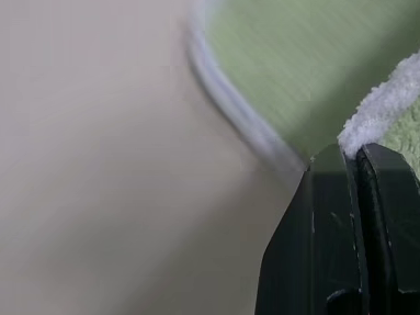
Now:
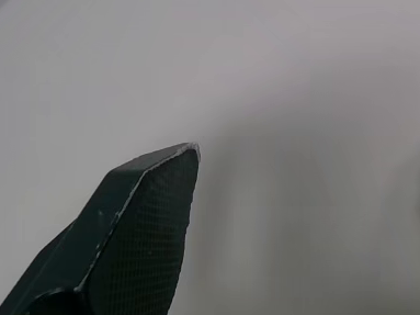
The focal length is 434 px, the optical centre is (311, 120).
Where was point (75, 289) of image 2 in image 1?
on the gripper
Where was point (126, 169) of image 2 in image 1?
on the gripper
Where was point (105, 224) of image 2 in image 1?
on the gripper
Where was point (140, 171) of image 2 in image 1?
on the gripper
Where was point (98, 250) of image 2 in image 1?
on the gripper
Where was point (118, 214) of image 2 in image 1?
on the gripper
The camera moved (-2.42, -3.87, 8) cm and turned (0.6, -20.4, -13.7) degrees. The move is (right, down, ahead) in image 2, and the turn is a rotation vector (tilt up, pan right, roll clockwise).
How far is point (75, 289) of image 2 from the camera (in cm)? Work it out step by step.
In image 1: it moves with the camera, so can't triangulate
Depth by eye: about 5.5 cm
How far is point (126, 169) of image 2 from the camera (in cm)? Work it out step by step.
In image 1: it moves with the camera, so can't triangulate
Depth by eye: about 7.6 cm
